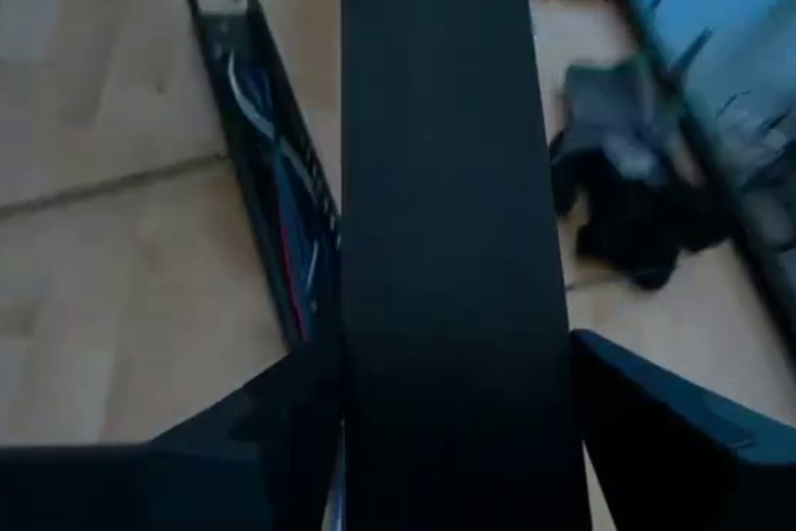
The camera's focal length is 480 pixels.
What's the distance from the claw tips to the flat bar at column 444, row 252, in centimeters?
roughly 2.3 centimeters
